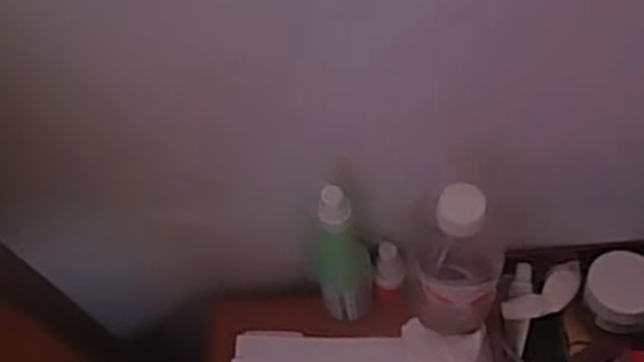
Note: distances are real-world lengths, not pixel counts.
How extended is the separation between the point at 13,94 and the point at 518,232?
407 mm

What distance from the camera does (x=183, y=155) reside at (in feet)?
2.278

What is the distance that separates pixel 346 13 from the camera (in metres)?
0.743

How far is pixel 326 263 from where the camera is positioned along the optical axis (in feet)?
1.962

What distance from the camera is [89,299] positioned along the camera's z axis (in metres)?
0.680

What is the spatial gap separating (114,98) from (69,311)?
0.632ft

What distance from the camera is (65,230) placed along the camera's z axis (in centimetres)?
64.7

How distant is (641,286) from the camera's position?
0.642 metres

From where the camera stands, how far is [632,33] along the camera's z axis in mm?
689

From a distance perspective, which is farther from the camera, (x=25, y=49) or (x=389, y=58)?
(x=389, y=58)

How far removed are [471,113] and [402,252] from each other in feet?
0.594

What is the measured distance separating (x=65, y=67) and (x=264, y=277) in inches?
9.60

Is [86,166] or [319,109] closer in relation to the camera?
[86,166]

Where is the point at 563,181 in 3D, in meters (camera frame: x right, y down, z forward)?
(0.212, 0.001, 0.715)

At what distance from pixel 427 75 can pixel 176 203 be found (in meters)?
0.253

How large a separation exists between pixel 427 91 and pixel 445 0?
85mm

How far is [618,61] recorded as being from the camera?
27.60 inches

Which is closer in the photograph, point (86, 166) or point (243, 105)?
point (86, 166)

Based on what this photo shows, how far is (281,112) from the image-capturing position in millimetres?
732

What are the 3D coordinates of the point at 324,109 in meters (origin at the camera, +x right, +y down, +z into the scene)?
(0.002, -0.064, 0.744)

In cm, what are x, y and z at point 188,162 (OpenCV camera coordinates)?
(-11.2, -1.6, 69.7)
